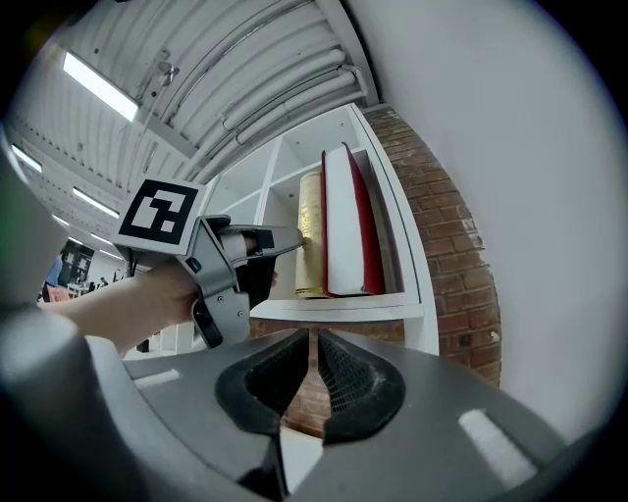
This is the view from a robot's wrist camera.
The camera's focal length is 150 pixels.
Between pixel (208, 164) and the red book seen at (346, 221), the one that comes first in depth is the red book seen at (346, 221).
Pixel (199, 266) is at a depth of 91 mm.
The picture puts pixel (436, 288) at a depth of 363 mm.
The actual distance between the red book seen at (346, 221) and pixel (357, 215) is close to 16 mm.
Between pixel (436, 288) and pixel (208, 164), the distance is 1914 mm.
